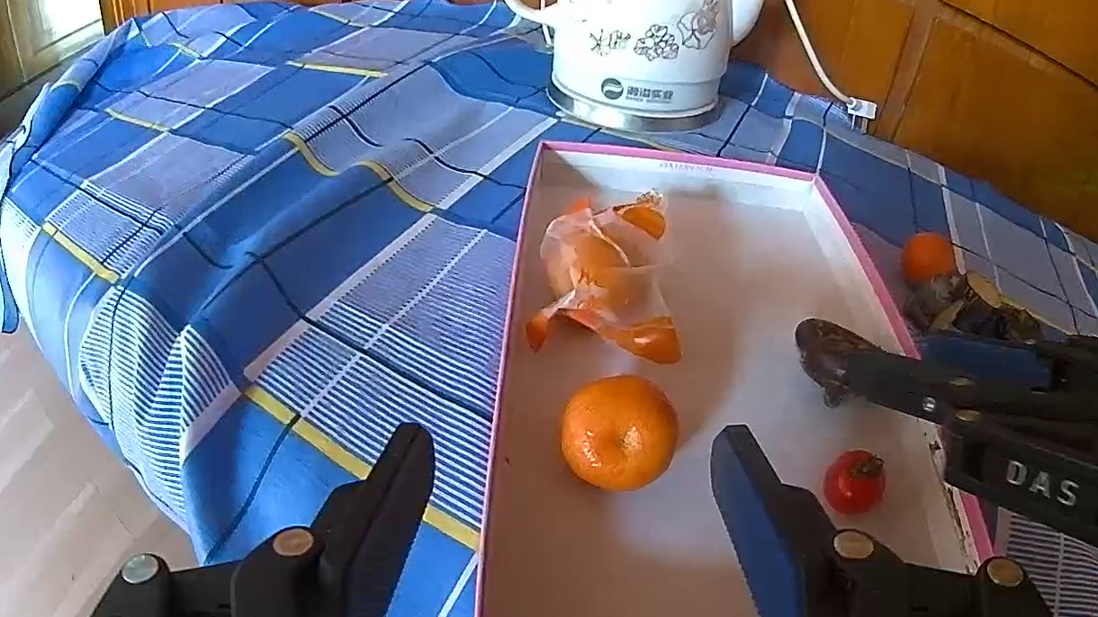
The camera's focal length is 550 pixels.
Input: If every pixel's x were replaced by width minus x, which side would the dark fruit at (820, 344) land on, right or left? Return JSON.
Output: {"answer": "left"}
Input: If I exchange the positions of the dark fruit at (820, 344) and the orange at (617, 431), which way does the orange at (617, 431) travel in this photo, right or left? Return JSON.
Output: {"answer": "right"}
